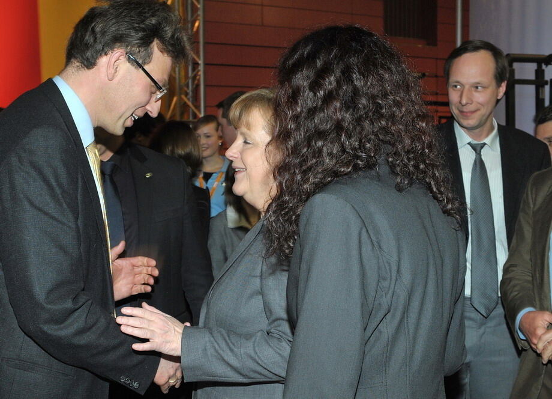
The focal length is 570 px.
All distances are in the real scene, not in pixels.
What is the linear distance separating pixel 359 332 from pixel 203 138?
3.91 m

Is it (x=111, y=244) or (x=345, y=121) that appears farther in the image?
(x=111, y=244)

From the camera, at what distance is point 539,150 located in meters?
2.55

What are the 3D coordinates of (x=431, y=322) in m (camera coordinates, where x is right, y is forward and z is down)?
(0.33, 1.20, 0.26)

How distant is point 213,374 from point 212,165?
11.1ft

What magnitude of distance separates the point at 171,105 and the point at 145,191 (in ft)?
15.5

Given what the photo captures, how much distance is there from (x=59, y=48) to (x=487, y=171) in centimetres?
408

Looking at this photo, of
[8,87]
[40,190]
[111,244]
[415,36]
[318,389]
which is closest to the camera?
[318,389]

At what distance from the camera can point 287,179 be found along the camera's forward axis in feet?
4.00

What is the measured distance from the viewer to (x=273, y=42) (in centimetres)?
858

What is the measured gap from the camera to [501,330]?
238 cm

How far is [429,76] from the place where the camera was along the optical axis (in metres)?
9.49

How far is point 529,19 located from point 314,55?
5.77m

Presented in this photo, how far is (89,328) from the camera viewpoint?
1.51 m

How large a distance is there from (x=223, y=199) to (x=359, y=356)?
3.00 meters

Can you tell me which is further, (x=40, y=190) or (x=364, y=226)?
(x=40, y=190)

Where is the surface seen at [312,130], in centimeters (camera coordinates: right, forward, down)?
(8, 120, -15)

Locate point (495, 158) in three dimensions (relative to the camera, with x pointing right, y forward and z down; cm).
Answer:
(98, 254, -18)

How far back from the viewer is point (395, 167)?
1209 mm

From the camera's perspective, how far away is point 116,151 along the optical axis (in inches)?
91.7

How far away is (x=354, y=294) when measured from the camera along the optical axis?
1.07 m

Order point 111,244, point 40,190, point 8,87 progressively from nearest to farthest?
1. point 40,190
2. point 111,244
3. point 8,87
